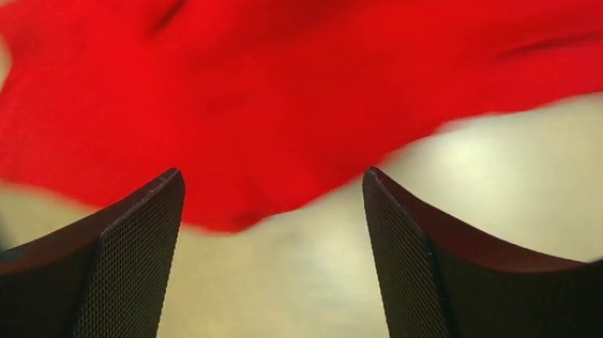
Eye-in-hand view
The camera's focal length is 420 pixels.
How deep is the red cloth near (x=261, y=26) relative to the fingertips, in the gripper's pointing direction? 4.5 in forward.
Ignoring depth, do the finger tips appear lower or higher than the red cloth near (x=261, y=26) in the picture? The finger tips are lower in the picture.
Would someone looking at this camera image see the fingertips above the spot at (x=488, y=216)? Yes.
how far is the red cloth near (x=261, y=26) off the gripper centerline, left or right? Estimate: 0.3 in left.
